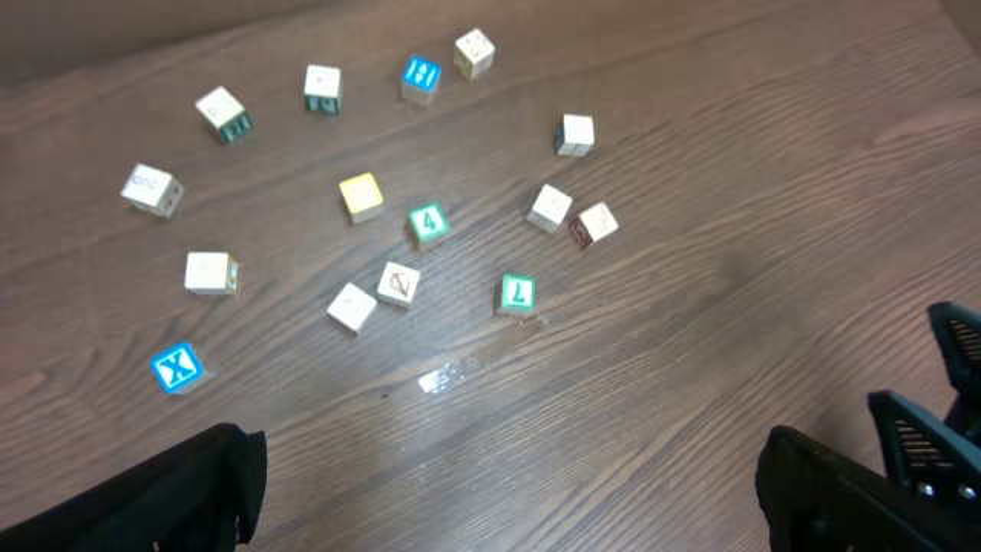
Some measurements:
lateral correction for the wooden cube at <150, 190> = left
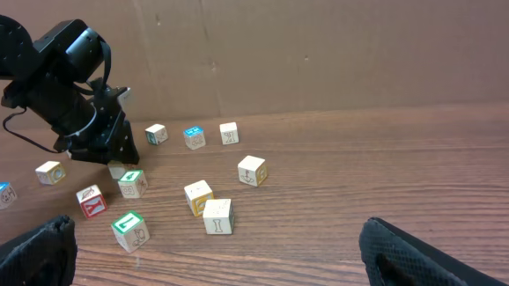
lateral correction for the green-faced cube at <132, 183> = left
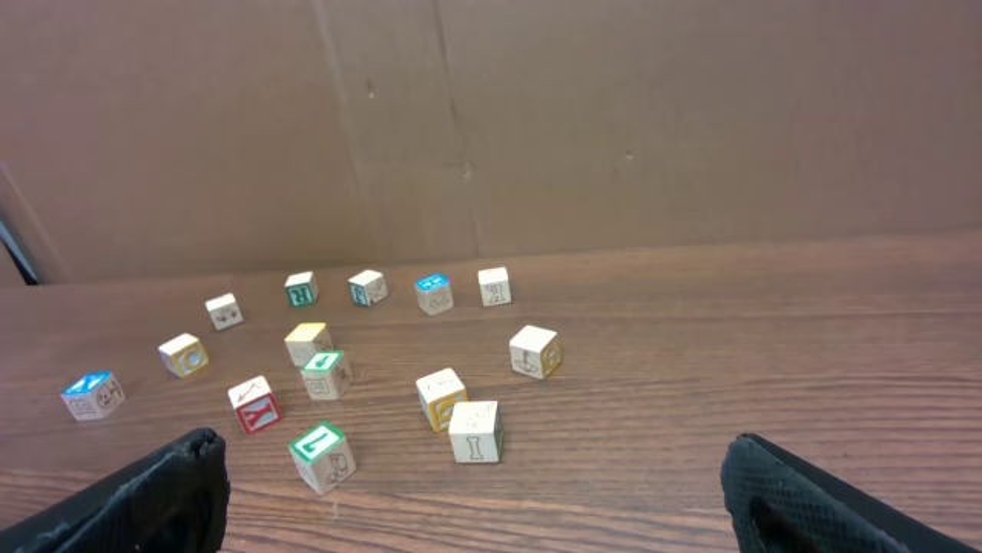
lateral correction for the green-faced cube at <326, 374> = left
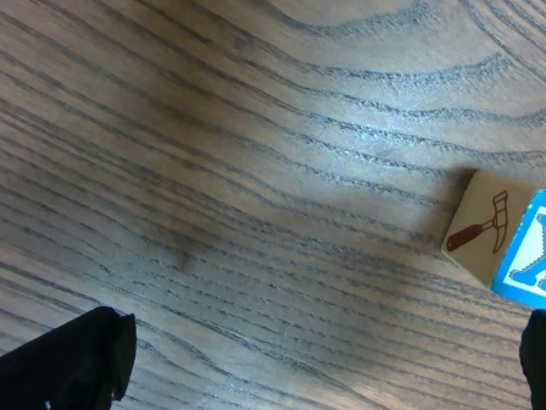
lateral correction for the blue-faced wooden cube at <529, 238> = right
